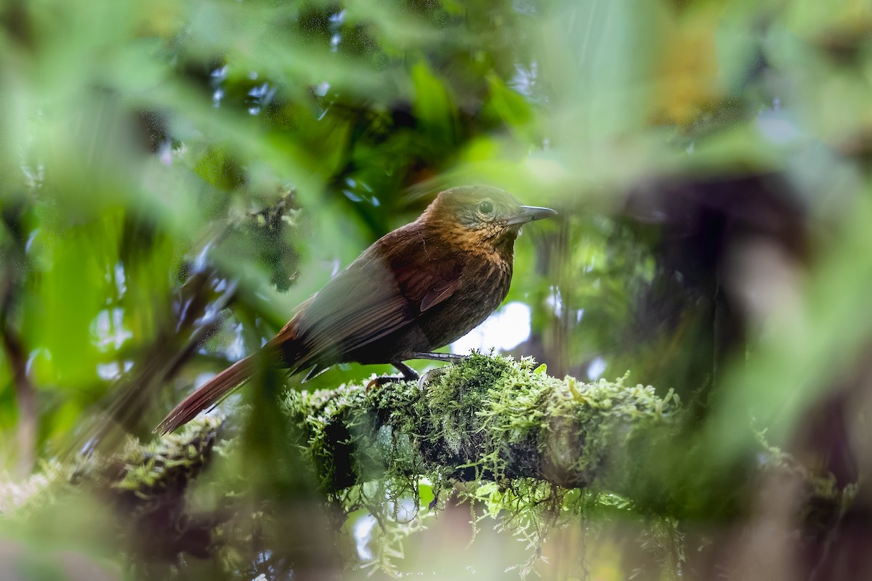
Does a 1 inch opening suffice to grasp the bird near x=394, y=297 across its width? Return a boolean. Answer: False
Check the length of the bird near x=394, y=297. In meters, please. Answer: 0.198
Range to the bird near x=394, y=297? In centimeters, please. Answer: 34.7
